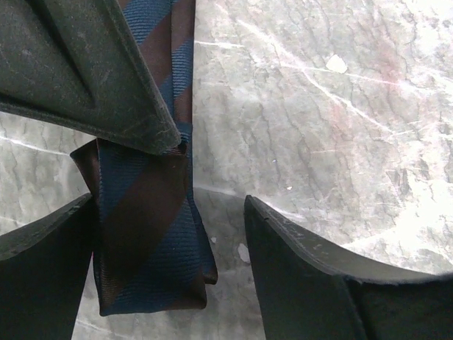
**how far r the fingers from the fabric at (156, 269)**
About 1.5 inches from the fabric at (156, 269).

